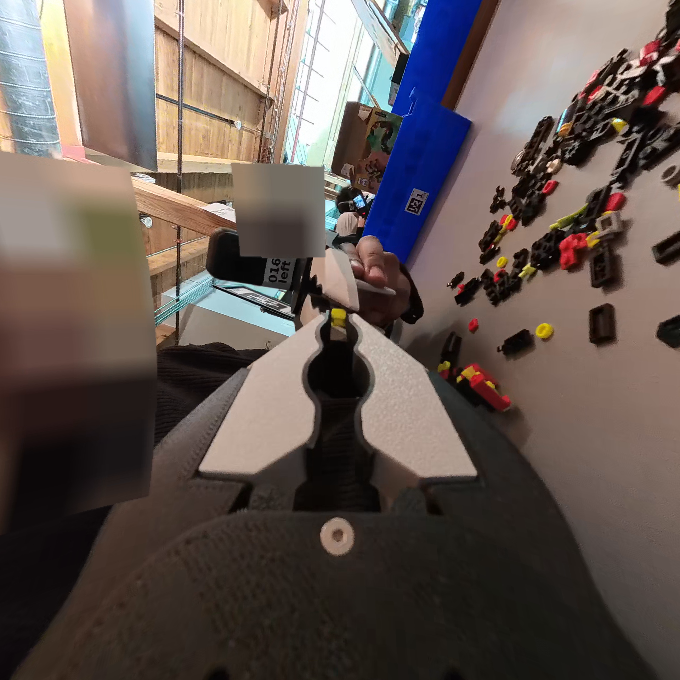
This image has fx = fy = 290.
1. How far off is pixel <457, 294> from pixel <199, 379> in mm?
Approximately 331 millimeters.
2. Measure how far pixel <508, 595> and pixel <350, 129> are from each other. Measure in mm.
Approximately 735 millimeters.
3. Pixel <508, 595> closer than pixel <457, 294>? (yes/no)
Yes.
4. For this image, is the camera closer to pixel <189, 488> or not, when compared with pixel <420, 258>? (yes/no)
Yes.
